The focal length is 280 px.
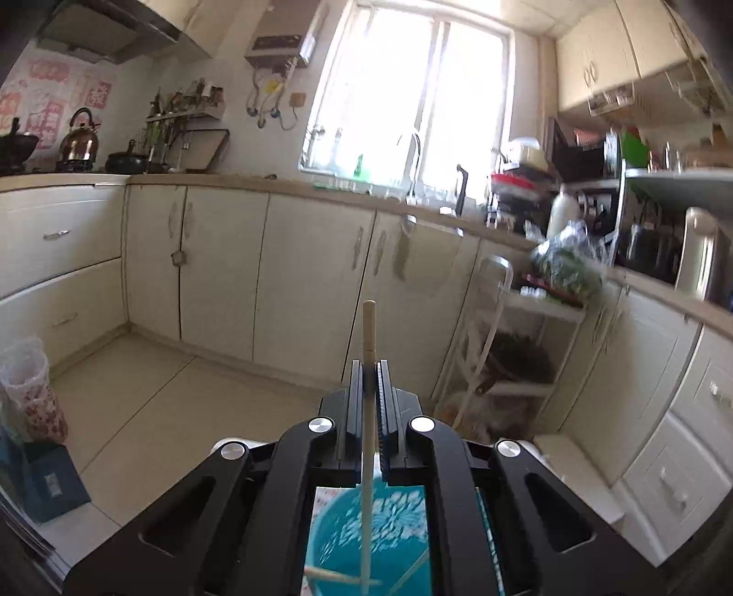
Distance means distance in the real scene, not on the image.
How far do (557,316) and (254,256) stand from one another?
1014mm

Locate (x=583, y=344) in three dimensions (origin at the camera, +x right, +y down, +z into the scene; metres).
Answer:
(0.713, 0.153, 0.706)

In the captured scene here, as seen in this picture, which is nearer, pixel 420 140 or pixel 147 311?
pixel 147 311

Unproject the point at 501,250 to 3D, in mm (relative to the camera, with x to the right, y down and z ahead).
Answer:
(482, -169, 905)

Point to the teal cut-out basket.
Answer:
(399, 523)

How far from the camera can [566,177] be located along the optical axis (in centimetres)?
103.1

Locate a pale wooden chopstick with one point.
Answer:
(368, 330)

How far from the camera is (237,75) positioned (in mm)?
1149

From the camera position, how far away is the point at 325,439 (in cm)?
7.5

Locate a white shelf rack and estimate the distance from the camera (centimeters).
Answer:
[524,388], 77.7 centimeters

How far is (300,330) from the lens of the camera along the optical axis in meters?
1.018

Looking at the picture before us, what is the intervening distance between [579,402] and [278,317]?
1.094 metres

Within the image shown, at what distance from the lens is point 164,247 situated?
0.933 metres

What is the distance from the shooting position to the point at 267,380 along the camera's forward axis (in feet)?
3.579

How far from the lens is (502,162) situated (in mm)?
1220

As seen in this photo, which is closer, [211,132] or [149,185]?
[149,185]

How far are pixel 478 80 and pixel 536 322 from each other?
144.7 centimetres

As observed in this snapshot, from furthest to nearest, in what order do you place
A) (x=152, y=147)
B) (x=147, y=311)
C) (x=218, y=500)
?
(x=152, y=147) > (x=147, y=311) > (x=218, y=500)

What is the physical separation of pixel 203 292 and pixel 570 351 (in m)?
1.374

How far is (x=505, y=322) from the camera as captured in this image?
926 mm
